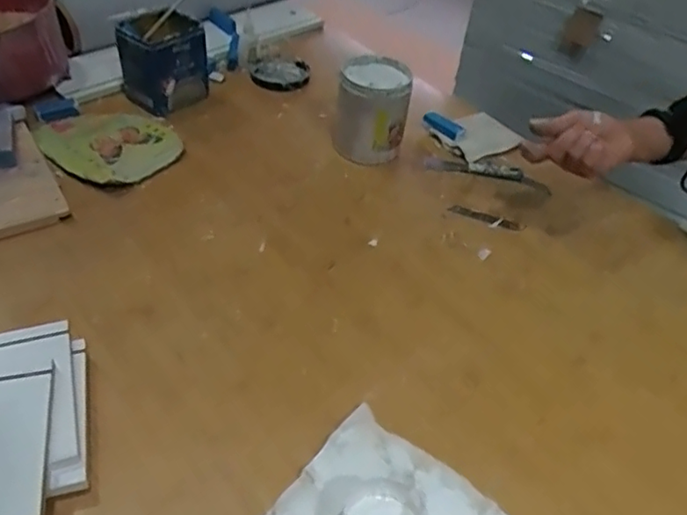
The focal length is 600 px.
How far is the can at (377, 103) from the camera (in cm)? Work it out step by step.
Endpoints: (380, 56), (363, 164)
True size ~ 15.3 cm
Size in the image = sqrt((380 - 363)**2 + (164 - 56)**2) = 109 px
Depth = focal length * true size / size in the image = 600 * 15.3 / 109 = 84.2 cm
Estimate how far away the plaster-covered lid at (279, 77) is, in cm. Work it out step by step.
Endpoints: (249, 74), (310, 74)
True size ~ 10.1 cm
Size in the image = 310 - 249 = 61 px
Depth = focal length * true size / size in the image = 600 * 10.1 / 61 = 99.3 cm
